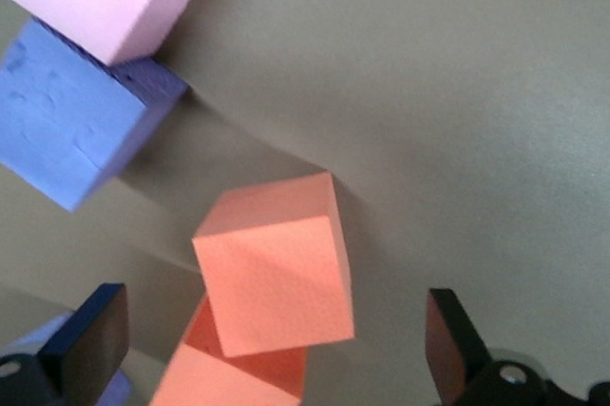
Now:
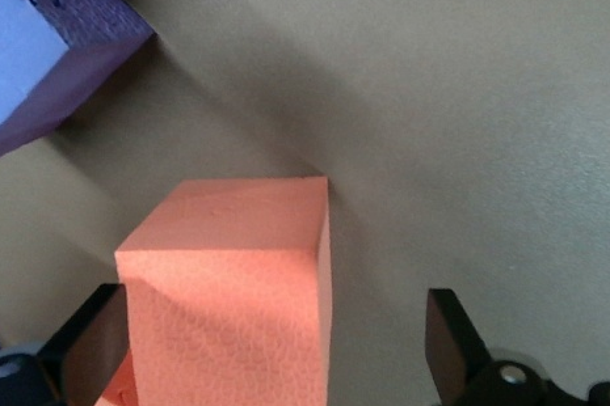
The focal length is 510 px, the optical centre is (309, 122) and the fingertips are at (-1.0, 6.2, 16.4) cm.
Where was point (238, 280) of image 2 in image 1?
[279, 247]
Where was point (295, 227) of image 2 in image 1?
[312, 206]
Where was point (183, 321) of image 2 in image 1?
[244, 281]
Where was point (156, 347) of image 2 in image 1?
[229, 303]
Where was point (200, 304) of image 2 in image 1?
[254, 267]
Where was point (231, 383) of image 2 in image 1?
[284, 321]
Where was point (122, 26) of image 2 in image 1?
[169, 85]
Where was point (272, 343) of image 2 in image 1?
[308, 288]
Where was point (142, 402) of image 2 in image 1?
[224, 346]
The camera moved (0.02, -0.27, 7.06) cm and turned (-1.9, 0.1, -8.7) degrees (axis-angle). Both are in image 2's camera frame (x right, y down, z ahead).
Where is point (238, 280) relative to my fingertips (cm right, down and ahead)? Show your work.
In image 1: (279, 247)
Lens distortion: small
With the camera's turn undone = (279, 247) rotated by (1.9, -0.1, 8.7) degrees = (261, 223)
Shift in y = 223 − 280 = -57 px
Pixels from centre = 223 − 122 = 101 px
Depth = (focal length × move down − pixels from centre × move ahead) / shift = (510 × (-0.27) − 101 × 7.06) / (-57) = (-137.7 − 713.06) / (-57) = -850.76 / (-57) = 14.9 cm
Right of the camera = (x − centre x) × depth / focal length = (238 − 309) × 14.9 / 510 = -2.1 cm
Down from the camera = (y − centre y) × depth / focal length = (280 − 122) × 14.9 / 510 = 4.6 cm
From the fingertips = (right, down, depth) − fingertips = (-2.1, 4.6, 14.9) − (-1.0, 6.2, 16.4) = (-1.1, -1.6, -1.5) cm
Between the fingers? maybe
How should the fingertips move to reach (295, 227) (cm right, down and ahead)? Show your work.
In image 1: (312, 206)
Lens distortion: small
With the camera's turn undone = (312, 206) rotated by (1.9, -0.1, 8.7) degrees = (300, 188)
Shift in y = 188 − 227 = -39 px
Pixels from centre = 188 − 122 = 66 px
Depth = (focal length × move down − pixels from centre × move ahead) / shift = (510 × (-0.27) − 66 × 7.06) / (-39) = (-137.7 − 465.96) / (-39) = -603.66 / (-39) = 15.5 cm
Right of the camera = (x − centre x) × depth / focal length = (295 − 309) × 15.5 / 510 = -0.4 cm
Down from the camera = (y − centre y) × depth / focal length = (227 − 122) × 15.5 / 510 = 3.2 cm
From the fingertips = (right, down, depth) − fingertips = (-0.4, 3.2, 15.5) − (-1.0, 6.2, 16.4) = (0.6, -3.0, -0.9) cm
Between the fingers? no
